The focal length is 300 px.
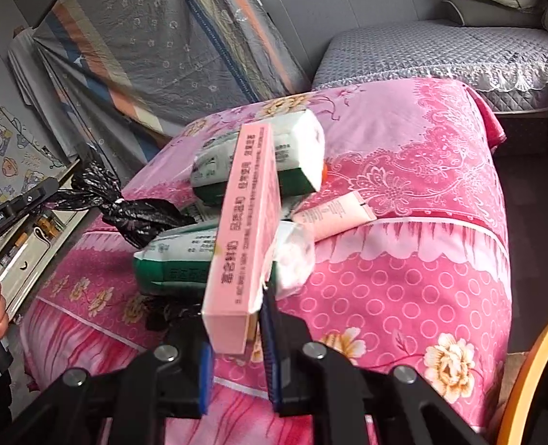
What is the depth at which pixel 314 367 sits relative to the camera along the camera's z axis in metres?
0.07

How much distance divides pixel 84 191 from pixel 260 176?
234 millimetres

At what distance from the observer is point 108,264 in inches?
17.13

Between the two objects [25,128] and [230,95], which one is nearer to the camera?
[230,95]

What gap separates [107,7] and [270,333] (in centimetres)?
194.8

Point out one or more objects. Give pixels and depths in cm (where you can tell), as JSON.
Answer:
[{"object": "pink tube", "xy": [333, 211], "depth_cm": 30.1}, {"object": "flat pink carton", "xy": [244, 231], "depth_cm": 10.0}, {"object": "yellow-rimmed bin", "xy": [547, 357]}, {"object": "bag", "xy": [124, 205]}]

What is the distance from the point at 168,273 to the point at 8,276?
7.706ft

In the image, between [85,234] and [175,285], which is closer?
[175,285]

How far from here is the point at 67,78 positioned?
63.20 inches

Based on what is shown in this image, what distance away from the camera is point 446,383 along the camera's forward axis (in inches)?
6.31

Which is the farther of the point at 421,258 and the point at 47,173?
the point at 47,173

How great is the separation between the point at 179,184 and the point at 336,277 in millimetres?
380

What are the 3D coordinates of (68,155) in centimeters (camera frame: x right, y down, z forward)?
(-182.4, -61.1, 215.5)

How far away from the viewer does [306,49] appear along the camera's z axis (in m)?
1.72

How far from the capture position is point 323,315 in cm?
23.6

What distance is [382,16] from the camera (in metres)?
1.42

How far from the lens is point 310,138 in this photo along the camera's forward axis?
0.31 m

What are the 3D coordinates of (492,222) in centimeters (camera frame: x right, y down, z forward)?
(23.1, 0.1, 25.1)
